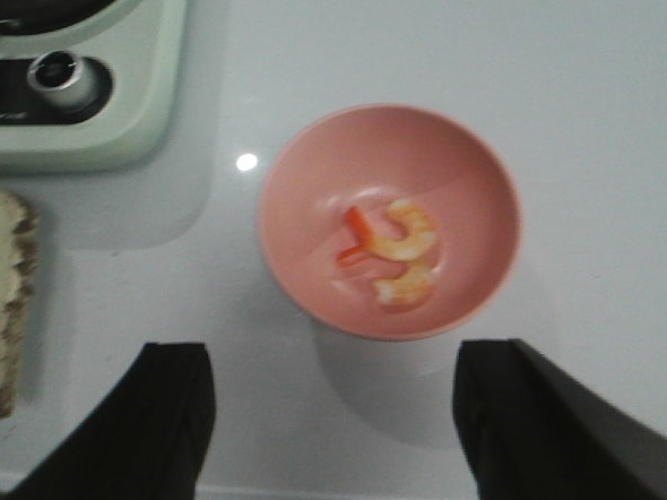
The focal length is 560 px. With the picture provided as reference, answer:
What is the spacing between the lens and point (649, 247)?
325mm

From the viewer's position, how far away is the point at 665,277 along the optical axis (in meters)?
0.32

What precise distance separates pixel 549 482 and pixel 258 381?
25.4 centimetres

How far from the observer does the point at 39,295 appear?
13.81 inches

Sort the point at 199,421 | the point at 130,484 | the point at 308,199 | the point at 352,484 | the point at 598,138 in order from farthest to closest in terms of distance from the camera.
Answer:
the point at 598,138
the point at 308,199
the point at 352,484
the point at 199,421
the point at 130,484

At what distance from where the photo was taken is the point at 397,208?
333 millimetres

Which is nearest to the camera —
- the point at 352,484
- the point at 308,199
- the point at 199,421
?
the point at 199,421

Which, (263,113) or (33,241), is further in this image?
(263,113)

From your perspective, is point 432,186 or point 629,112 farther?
point 629,112

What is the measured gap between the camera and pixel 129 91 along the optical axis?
0.33 metres

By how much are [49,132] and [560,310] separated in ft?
1.02

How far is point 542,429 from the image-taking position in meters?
0.09

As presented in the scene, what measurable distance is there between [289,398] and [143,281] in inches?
4.69

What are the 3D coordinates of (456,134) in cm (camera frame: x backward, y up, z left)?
(-30.4, 6.3, -6.7)

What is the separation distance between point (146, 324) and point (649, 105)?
34.3 centimetres

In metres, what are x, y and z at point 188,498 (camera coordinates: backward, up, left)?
(-0.095, -0.042, 0.024)

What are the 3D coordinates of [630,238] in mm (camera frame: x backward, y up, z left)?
(-328, 7, -171)

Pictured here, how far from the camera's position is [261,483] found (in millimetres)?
299

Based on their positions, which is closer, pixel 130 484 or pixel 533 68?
pixel 130 484

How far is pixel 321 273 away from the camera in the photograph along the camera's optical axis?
324 mm

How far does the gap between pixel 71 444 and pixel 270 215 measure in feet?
0.72

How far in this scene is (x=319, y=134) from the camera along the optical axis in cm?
31.1

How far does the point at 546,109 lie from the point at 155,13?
25.9 cm
